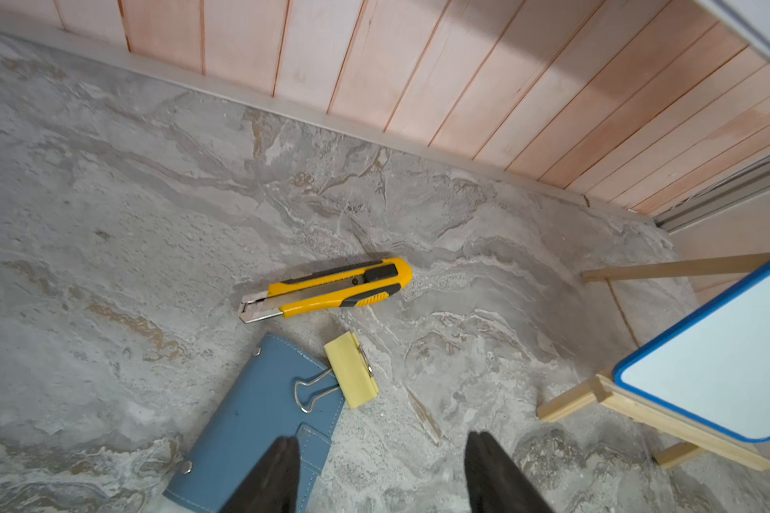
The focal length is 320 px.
Is the yellow-and-black utility knife near column 333, row 287 to your left, gripper-wise? Return a boolean.
Answer: True
Could you tell me how far to the left or right the yellow binder clip near column 351, row 370 is from the fingers (mm)?
Answer: left: 24
Looking down the gripper's axis, how far ahead of the tips is the yellow-and-black utility knife near column 333, row 287 (mm)?
Answer: 175
If we only count the gripper's forward direction, how far is the yellow binder clip near column 351, row 370 from the fingertips (mm)?
Answer: 123
